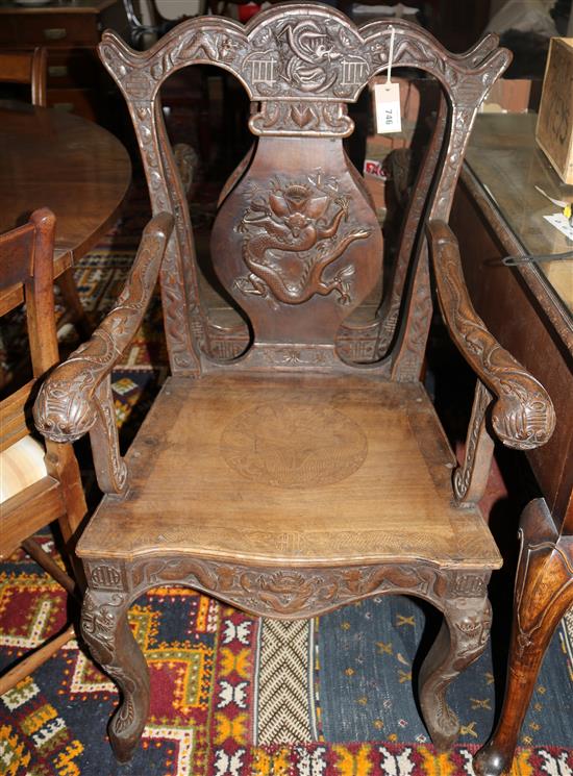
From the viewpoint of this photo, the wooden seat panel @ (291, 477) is 5 feet away.
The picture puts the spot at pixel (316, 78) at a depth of 5 feet.
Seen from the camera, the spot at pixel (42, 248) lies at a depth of 5 feet.
